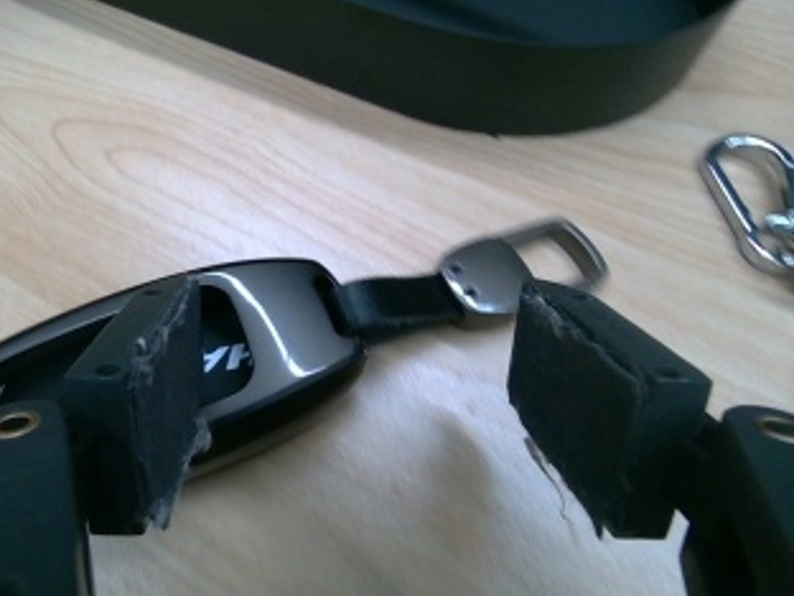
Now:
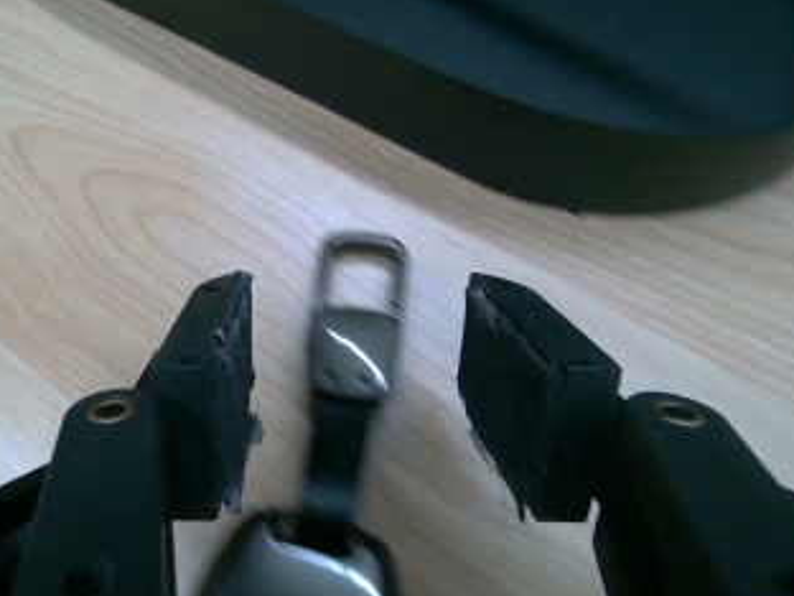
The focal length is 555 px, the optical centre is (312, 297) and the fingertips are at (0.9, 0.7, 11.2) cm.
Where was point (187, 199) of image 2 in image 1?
[151, 139]
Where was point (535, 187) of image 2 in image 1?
[461, 117]
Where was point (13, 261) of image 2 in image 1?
out of view
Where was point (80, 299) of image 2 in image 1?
[54, 221]
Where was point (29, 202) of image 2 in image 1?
[0, 146]
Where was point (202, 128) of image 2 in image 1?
[161, 84]
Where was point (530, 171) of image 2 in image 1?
[453, 97]
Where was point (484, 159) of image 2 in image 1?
[414, 90]
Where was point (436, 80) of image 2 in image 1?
[368, 17]
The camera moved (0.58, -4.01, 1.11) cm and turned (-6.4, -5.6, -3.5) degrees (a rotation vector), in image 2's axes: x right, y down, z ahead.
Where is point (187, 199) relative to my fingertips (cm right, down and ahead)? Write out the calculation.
Same point in image 1: (151, 139)
Lens distortion: small
Corrected for the turn = (151, 139) rotated by (6.4, 5.6, 3.5) degrees = (215, 66)
Disparity in y = 66 - 199 = -133 px
Pixels from centre = 66 - 297 = -231 px
Depth = (focal length * move down - pixels from centre * move ahead) / disparity = (555 * (-4.01) - (-231) * 1.11) / (-133) = (-2225.55 - (-256.41)) / (-133) = -1969.14 / (-133) = 14.8 cm
Right of the camera = (x - centre x) * depth / focal length = (187 - 312) * 14.8 / 555 = -3.3 cm
Down from the camera = (y - centre y) * depth / focal length = (199 - 297) * 14.8 / 555 = -2.6 cm
From the fingertips = (right, down, depth) - fingertips = (-3.3, -2.6, 14.8) - (0.9, 0.7, 11.2) = (-4.2, -3.3, 3.6) cm
Would the fingertips close on that exact spot? no
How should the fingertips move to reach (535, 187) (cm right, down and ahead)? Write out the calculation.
Same point in image 1: (461, 117)
Lens distortion: small
Corrected for the turn = (461, 117) rotated by (6.4, 5.6, 3.5) degrees = (543, 50)
Disparity in y = 50 - 187 = -137 px
Pixels from centre = 50 - 297 = -247 px
Depth = (focal length * move down - pixels from centre * move ahead) / disparity = (555 * (-4.01) - (-247) * 1.11) / (-137) = (-2225.55 - (-274.17)) / (-137) = -1951.38 / (-137) = 14.2 cm
Right of the camera = (x - centre x) * depth / focal length = (535 - 312) * 14.2 / 555 = 5.7 cm
Down from the camera = (y - centre y) * depth / focal length = (187 - 297) * 14.2 / 555 = -2.8 cm
From the fingertips = (right, down, depth) - fingertips = (5.7, -2.8, 14.2) - (0.9, 0.7, 11.2) = (4.8, -3.5, 3.0) cm
Would the fingertips close on that exact spot? no
